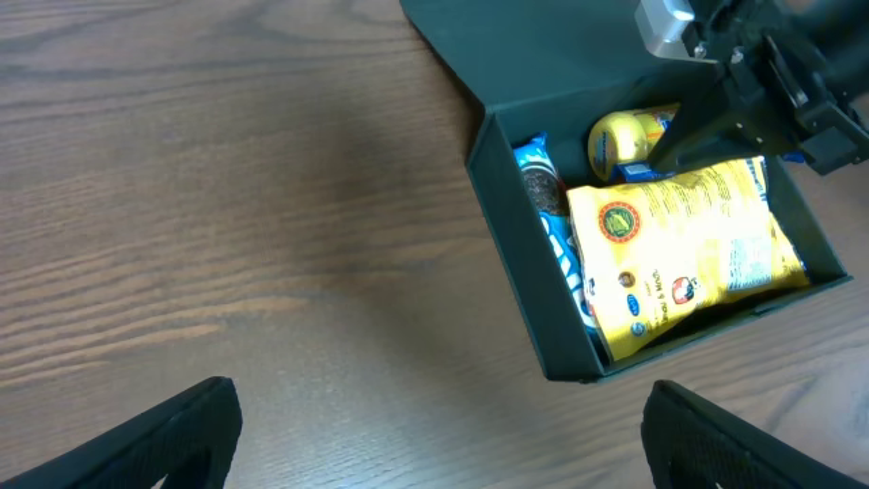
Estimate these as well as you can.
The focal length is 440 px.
What's the distance to the box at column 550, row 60 from the camera position?
a. 62 centimeters
b. 33 centimeters
b
In gripper terms, how much left/right and up/down until the tool tip points at the box?
a. 9 centimeters to the right, 5 centimeters up
b. 9 centimeters to the left, 5 centimeters down
c. 9 centimeters to the right, 5 centimeters down
d. 9 centimeters to the left, 5 centimeters up
a
